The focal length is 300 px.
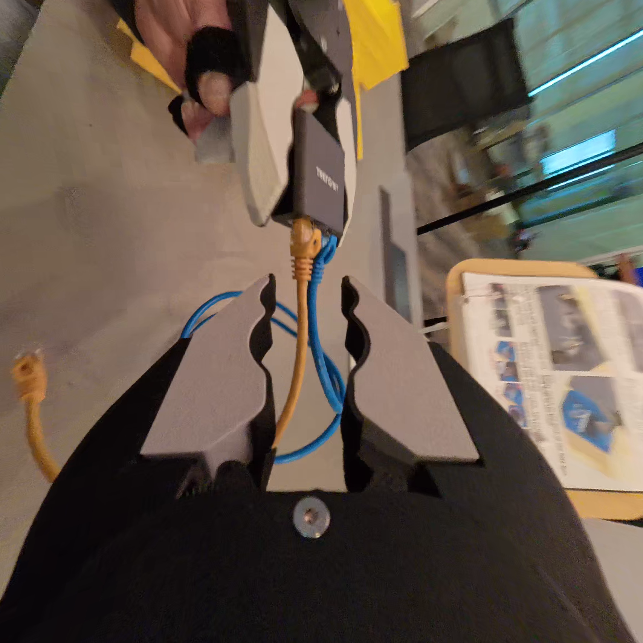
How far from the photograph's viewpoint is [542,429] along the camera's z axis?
411 millimetres

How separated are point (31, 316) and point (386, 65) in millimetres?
848

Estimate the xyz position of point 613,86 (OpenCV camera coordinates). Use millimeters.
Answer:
(4520, -3675, 4754)

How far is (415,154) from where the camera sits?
9.917 ft

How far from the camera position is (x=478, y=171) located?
192.03 inches

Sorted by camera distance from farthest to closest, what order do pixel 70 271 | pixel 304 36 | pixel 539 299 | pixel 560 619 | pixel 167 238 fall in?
pixel 539 299 > pixel 167 238 > pixel 70 271 > pixel 304 36 > pixel 560 619

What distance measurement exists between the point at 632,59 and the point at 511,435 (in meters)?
7.511

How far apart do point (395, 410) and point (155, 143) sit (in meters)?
0.367

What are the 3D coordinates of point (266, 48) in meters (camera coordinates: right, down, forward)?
(-0.024, -0.117, 0.124)

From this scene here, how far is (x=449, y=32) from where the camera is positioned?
14.172 feet

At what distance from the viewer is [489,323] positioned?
0.441m

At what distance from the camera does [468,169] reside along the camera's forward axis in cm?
447.2

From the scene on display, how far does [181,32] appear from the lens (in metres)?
0.160

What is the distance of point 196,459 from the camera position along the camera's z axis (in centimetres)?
6.2

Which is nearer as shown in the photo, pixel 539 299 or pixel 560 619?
pixel 560 619

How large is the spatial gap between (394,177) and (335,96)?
66.8 centimetres

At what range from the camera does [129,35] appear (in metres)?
0.287

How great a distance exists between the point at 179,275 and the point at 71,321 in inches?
3.98

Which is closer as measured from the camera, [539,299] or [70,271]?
[70,271]

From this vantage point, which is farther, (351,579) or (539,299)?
(539,299)

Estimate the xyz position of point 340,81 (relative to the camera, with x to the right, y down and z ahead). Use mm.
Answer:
(11, -149, 182)

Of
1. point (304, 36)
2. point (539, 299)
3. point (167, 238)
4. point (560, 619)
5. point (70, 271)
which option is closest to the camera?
point (560, 619)

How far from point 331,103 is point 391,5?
886 millimetres
